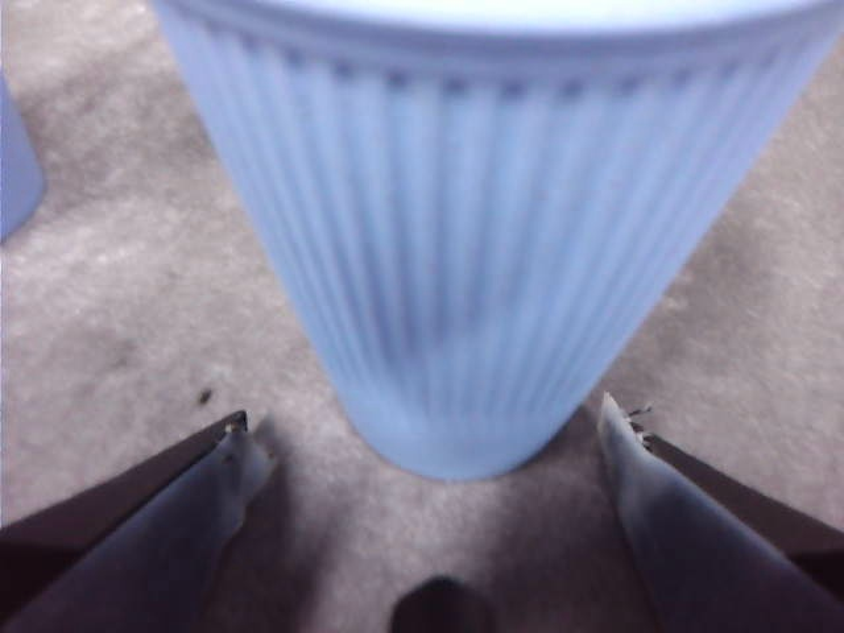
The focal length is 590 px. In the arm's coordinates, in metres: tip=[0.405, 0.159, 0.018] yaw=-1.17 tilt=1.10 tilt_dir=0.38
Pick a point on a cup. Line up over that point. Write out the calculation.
Cup: at (480, 251)
Where the gripper would land: (431, 436)
Gap right in the picture ≈ 0.000 m
Gap up in the picture ≈ -0.027 m, ignoring height (the point only appears above the landing spot because of the viewpoint)
Picture right, in the arm's axes = (cos(yaw), sin(yaw)) = (cos(-1.17), sin(-1.17)) = (0.390, -0.921)
Picture up, in the arm's axes = (-sin(yaw), cos(yaw)) = (0.921, 0.390)
Move = gap right * picture right + gap up * picture up = 0.000 * (0.390, -0.921) + (-0.027) * (0.921, 0.390) = (-0.025, -0.011) m
New position = tip + move = (0.405, 0.159) + (-0.025, -0.011) = (0.380, 0.148) m
Length of the move = sqrt((-0.025)^2 + (-0.011)^2) = 0.027 m
Lined up before the move (within 0.02 m)? 0.027 >= 0.02, so no
